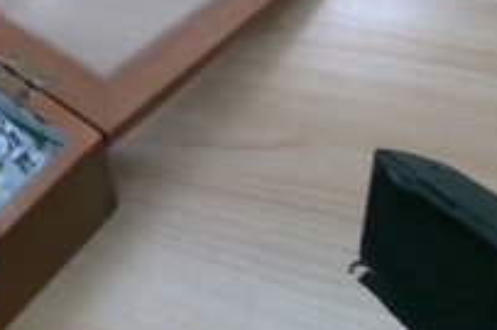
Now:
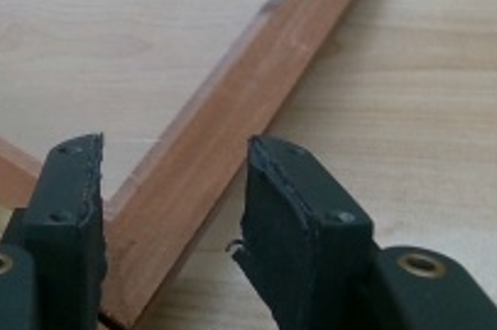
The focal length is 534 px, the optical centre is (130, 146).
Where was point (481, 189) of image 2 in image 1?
[357, 126]
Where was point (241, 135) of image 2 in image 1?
[196, 48]
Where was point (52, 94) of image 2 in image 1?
[69, 31]
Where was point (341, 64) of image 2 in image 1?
[279, 39]
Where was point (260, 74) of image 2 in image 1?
[217, 18]
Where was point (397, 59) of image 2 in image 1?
[319, 40]
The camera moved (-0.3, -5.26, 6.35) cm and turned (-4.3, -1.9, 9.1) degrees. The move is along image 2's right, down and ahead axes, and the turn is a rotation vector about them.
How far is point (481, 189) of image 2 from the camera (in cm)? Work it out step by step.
Same point in image 1: (357, 126)
Lens distortion: small
With the camera's turn undone = (357, 126) rotated by (4.3, 1.9, -9.1) degrees = (371, 47)
Disparity in y = 47 - 189 = -142 px
Pixels from centre = 47 - 146 = -99 px
Depth = (focal length × move down - pixels from centre × move ahead) / disparity = (534 × (-5.26) - (-99) × 6.35) / (-142) = (-2808.84 - (-628.65)) / (-142) = -2180.19 / (-142) = 15.4 cm
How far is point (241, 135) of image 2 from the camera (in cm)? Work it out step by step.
Same point in image 1: (196, 48)
Lens distortion: small
With the camera's turn undone = (196, 48) rotated by (4.3, 1.9, -9.1) degrees = (195, -5)
Disparity in y = -5 - 135 = -140 px
Pixels from centre = -5 - 146 = -151 px
Depth = (focal length × move down - pixels from centre × move ahead) / disparity = (534 × (-5.26) - (-151) × 6.35) / (-140) = (-2808.84 - (-958.85)) / (-140) = -1849.99 / (-140) = 13.2 cm
